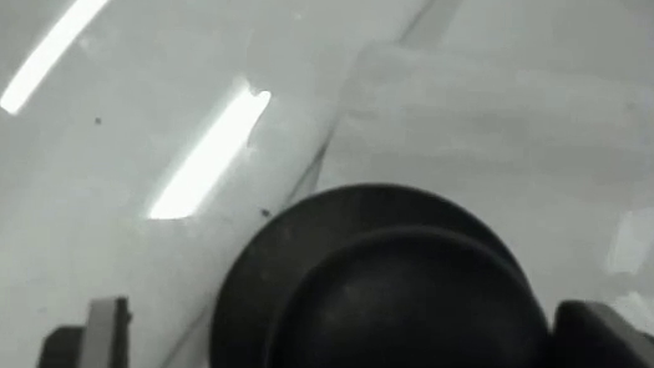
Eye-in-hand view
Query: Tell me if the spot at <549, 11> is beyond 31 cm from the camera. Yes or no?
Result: no
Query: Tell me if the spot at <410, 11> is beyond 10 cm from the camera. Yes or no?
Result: yes
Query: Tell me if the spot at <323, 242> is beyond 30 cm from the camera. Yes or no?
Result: no
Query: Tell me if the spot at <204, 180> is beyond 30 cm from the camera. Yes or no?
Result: no
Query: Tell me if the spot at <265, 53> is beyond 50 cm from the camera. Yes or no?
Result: no
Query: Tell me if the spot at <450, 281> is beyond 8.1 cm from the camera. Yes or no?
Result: yes
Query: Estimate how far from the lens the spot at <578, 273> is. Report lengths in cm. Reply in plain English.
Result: Measured from the camera, the spot at <578, 273> is 21.6 cm away.
